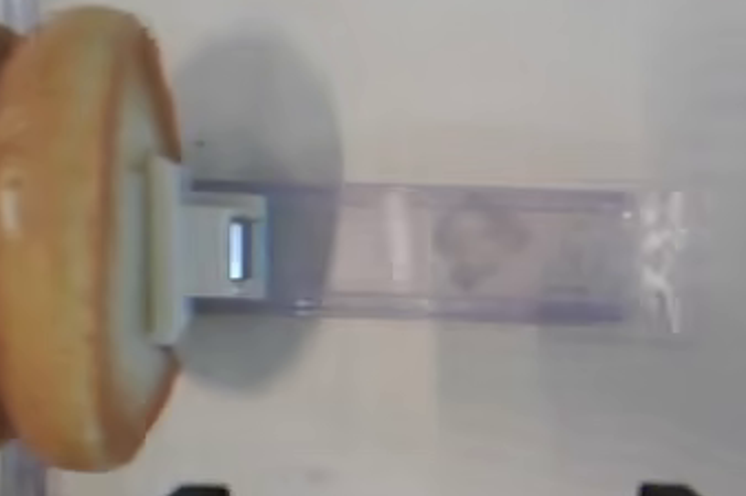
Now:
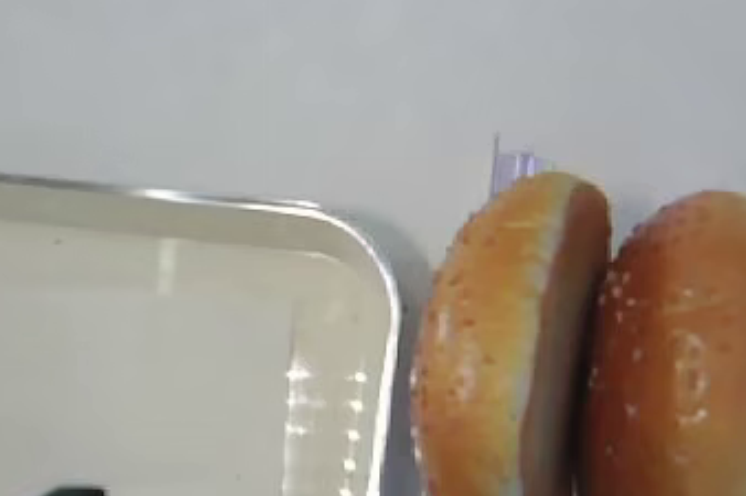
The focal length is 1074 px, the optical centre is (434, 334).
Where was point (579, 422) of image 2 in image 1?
out of view
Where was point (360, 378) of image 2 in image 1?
out of view
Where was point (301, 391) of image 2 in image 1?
out of view
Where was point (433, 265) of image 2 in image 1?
out of view
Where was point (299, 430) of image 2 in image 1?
out of view
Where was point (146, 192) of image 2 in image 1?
out of view
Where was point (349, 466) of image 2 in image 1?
out of view
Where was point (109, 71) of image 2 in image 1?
out of view
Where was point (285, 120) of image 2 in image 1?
out of view
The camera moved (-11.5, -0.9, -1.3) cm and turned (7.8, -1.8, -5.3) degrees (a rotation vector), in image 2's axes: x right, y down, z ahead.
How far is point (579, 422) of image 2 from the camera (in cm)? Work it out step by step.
Match in image 1: out of view, so can't triangulate
Estimated depth ≈ 23.8 cm
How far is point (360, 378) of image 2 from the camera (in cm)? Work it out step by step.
Match in image 1: out of view, so can't triangulate
Estimated depth ≈ 30.3 cm
